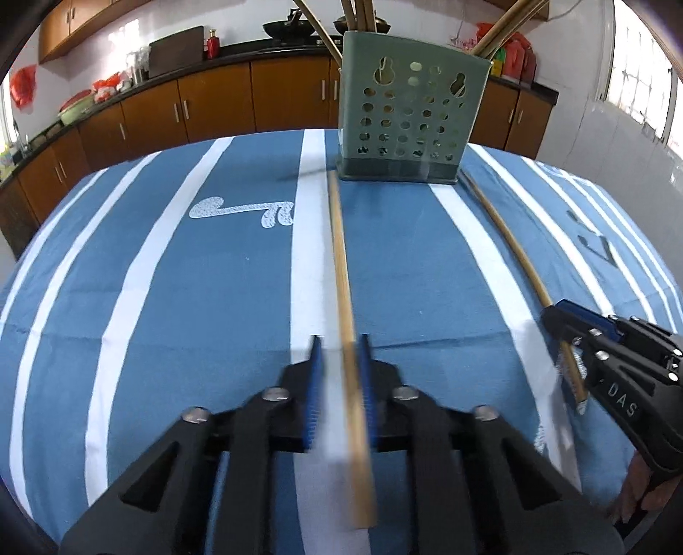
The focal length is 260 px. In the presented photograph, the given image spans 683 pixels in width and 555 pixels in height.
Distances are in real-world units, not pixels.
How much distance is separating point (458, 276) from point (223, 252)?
16.4 cm

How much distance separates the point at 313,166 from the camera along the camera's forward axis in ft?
0.861

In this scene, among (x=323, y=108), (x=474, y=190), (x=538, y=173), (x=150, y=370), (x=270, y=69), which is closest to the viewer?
(x=150, y=370)

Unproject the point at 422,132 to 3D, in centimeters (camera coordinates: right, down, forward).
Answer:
(7.7, -13.5, 21.1)

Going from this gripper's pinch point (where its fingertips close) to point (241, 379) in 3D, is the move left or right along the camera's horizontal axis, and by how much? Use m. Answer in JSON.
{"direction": "left", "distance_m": 0.049}

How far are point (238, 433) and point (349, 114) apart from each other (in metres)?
0.229

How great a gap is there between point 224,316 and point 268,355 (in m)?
0.037

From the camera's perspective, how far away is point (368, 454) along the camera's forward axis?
9.8 centimetres

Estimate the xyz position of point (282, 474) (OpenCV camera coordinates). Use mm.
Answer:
(-25, 86, 89)

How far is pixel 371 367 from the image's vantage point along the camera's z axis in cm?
9.7

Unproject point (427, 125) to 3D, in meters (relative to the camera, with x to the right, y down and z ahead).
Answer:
(0.080, -0.140, 0.205)

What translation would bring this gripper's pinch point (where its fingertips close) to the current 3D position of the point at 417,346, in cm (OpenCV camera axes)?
(4.2, 0.2, 0.4)

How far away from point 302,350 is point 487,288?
12.8 centimetres

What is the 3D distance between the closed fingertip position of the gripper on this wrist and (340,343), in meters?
0.004

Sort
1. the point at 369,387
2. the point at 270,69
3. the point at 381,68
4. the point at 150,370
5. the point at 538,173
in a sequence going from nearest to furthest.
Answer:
the point at 369,387 → the point at 150,370 → the point at 381,68 → the point at 538,173 → the point at 270,69

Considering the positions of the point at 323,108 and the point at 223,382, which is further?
the point at 323,108

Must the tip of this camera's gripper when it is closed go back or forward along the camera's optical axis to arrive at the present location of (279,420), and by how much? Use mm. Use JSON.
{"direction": "back", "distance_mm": 61}

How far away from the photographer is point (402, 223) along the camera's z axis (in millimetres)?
204

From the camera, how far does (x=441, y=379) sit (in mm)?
122

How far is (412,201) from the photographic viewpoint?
0.226m

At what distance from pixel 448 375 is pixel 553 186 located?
0.407m

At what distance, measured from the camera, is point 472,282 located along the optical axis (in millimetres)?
166

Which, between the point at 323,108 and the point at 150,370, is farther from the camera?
the point at 323,108

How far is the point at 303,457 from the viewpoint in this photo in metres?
0.096

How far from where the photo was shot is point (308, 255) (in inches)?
6.90

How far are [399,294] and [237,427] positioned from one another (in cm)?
12.0

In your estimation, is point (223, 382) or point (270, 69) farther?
point (270, 69)
